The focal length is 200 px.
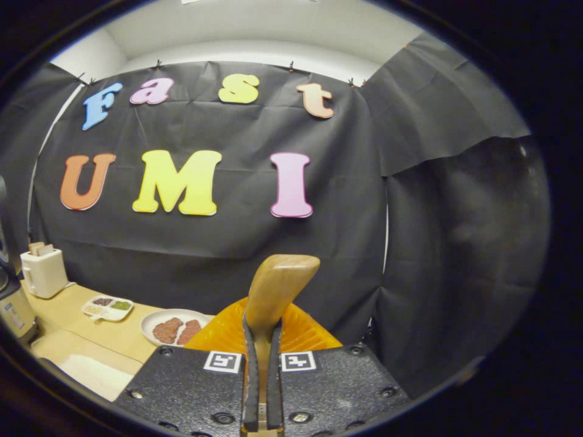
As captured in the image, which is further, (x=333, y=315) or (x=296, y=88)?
(x=296, y=88)

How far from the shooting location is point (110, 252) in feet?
1.658

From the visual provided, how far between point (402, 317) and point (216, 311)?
0.784m

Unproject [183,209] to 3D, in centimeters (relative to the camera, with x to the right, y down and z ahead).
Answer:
(-40.8, -4.0, 66.1)

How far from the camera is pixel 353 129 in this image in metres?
0.903

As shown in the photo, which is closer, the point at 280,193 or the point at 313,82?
the point at 280,193

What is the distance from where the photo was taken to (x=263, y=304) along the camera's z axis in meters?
0.092

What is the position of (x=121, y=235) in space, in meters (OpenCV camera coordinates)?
(-0.651, 0.072, 0.538)

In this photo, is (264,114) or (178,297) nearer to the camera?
(178,297)

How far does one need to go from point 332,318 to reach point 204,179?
859 millimetres

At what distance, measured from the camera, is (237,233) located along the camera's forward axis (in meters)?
0.705

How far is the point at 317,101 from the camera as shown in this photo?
90.4cm

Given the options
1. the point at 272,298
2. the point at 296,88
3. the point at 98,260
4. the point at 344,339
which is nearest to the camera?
the point at 272,298

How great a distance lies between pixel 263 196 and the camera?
0.750 meters

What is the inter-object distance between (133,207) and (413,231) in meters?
1.120

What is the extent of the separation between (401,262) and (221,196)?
804 mm

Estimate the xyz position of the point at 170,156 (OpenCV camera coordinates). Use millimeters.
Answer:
(-482, -297, 646)

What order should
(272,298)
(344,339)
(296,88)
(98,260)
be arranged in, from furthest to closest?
(296,88), (344,339), (98,260), (272,298)

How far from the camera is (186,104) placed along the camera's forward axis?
2.214 ft

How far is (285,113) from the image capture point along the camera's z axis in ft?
2.732

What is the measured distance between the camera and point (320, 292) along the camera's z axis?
0.741 meters

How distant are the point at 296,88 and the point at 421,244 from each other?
1.097 metres

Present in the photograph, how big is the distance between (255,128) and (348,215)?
59.9 centimetres
